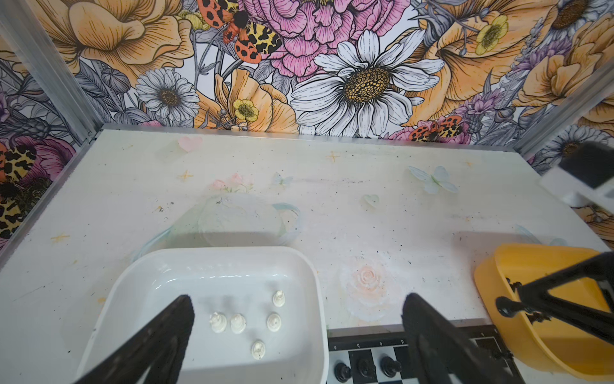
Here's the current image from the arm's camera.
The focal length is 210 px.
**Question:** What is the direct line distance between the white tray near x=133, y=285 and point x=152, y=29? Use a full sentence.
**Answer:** Measured point to point, the white tray near x=133, y=285 and point x=152, y=29 are 40.8 cm apart.

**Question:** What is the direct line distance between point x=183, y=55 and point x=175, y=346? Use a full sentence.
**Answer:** Measured point to point, point x=183, y=55 and point x=175, y=346 are 49.4 cm apart.

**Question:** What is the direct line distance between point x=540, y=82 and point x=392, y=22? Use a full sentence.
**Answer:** Measured point to point, point x=540, y=82 and point x=392, y=22 are 43.4 cm apart.

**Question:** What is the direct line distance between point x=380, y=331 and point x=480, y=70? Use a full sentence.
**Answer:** Measured point to point, point x=380, y=331 and point x=480, y=70 are 56.4 cm apart.

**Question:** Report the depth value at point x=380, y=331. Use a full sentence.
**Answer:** The distance from the camera to point x=380, y=331 is 31.4 cm.

